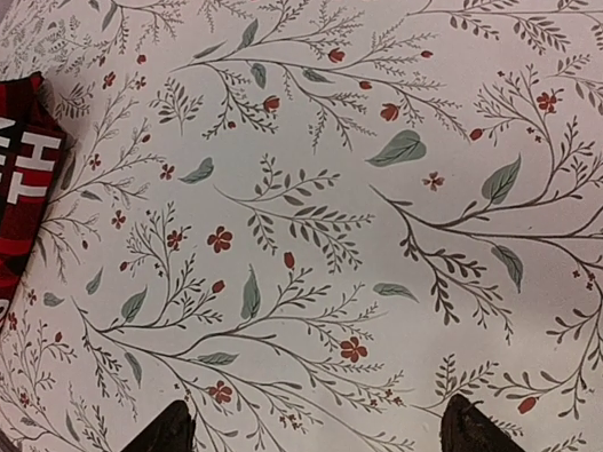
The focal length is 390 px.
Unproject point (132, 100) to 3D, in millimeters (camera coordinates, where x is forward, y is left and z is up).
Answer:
(290, 140, 103)

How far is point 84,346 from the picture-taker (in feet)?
0.869

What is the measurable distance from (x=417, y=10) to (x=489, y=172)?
12.0cm

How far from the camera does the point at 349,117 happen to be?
0.744 feet

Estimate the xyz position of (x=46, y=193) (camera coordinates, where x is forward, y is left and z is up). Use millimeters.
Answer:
(290, 223, 27)

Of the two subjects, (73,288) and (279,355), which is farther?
(73,288)

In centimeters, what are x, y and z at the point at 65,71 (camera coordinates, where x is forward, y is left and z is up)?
(33.6, 24.8, 16.0)

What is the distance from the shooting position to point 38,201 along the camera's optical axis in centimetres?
28.2

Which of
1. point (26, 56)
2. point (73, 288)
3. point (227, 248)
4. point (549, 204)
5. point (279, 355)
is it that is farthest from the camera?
point (26, 56)

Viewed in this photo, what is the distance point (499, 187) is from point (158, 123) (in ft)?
0.779

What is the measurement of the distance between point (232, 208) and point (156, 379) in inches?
5.03

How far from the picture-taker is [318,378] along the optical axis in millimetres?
207

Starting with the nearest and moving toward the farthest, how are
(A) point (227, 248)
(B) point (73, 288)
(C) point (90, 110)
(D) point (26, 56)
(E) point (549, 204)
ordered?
1. (E) point (549, 204)
2. (A) point (227, 248)
3. (B) point (73, 288)
4. (C) point (90, 110)
5. (D) point (26, 56)

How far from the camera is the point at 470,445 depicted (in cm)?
7.1

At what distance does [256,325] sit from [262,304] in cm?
1.3

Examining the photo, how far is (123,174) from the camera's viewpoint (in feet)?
0.911

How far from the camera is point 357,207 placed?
21.6cm

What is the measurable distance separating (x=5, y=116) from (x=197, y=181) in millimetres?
203

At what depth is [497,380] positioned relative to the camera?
0.176 metres

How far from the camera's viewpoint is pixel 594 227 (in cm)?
17.1

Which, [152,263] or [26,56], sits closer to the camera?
[152,263]

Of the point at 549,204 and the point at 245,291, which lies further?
the point at 245,291

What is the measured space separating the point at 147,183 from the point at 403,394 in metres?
0.219
